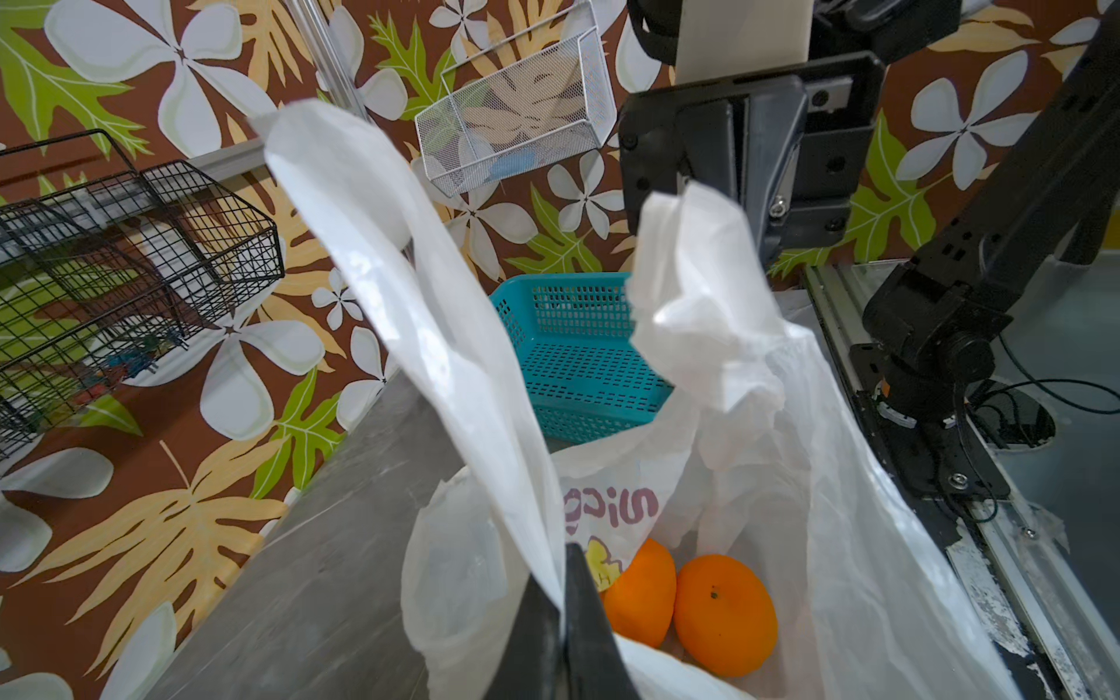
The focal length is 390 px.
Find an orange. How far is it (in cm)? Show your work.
Location: (725, 618)
Edge pixels: (679, 637), (767, 593)
Apparent size = √((767 − 679)² + (637 − 593)²) = 98 px
Real size ≈ 7.1 cm
Depth = focal length × real size / apparent size = 390 × 7.1 / 98 = 28.3 cm
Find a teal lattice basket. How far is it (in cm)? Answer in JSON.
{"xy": [597, 392], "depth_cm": 56.3}
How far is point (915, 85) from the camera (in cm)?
48.6
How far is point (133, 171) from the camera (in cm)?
40.4
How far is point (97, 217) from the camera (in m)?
0.383
